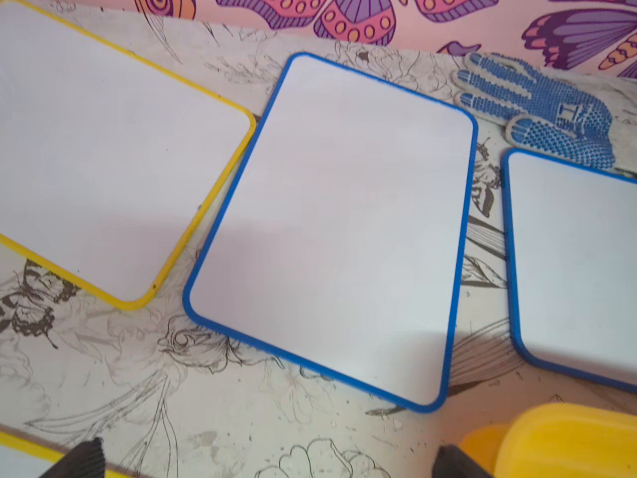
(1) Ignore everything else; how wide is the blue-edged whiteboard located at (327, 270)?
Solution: Approx. 21.2 cm.
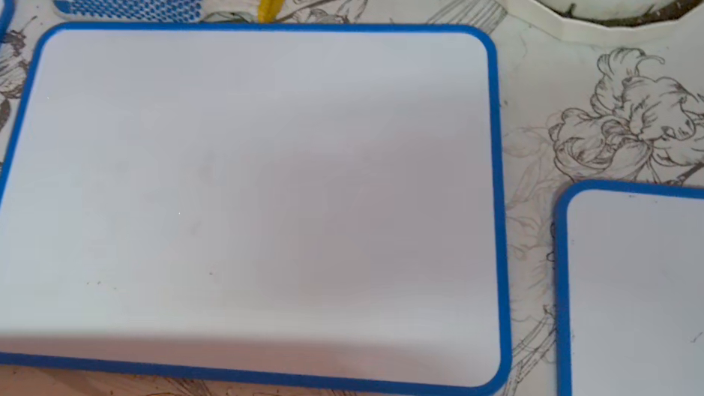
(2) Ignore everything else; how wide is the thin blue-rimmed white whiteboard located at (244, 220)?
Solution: Approx. 21.1 cm.
